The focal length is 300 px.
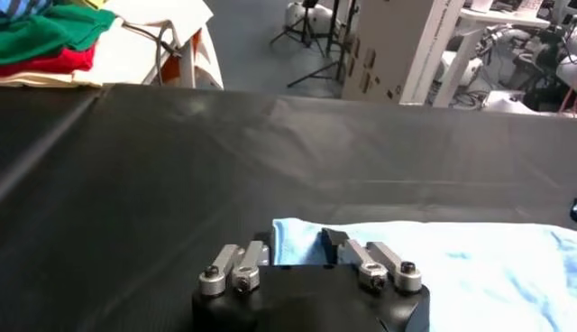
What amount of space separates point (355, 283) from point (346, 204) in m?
0.118

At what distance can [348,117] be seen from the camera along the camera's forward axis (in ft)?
1.259

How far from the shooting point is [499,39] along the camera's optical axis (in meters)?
1.815

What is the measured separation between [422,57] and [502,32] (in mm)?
1163

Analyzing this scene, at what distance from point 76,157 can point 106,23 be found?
367mm

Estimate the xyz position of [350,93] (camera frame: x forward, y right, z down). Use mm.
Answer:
(1775, 369, -441)

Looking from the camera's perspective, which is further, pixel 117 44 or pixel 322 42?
pixel 322 42

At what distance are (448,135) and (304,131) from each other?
0.622 feet

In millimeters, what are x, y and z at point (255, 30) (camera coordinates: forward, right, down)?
(3348, -377, -1551)

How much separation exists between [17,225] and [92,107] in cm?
16.9

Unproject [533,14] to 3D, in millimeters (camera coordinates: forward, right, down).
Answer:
(1126, 938, -582)

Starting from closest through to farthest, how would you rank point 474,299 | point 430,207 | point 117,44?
point 474,299
point 430,207
point 117,44

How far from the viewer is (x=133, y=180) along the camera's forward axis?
260mm

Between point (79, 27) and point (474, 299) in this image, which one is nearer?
point (474, 299)

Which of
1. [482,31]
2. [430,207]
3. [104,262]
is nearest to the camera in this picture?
[104,262]

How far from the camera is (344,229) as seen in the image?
0.845ft

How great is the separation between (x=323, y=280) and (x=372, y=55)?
1490 millimetres

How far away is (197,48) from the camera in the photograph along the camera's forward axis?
914 mm

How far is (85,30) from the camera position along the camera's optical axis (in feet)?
1.413

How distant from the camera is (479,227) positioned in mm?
253

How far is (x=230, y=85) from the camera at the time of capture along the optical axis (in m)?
2.226

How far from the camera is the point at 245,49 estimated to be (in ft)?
9.367

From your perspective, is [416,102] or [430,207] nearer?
[430,207]
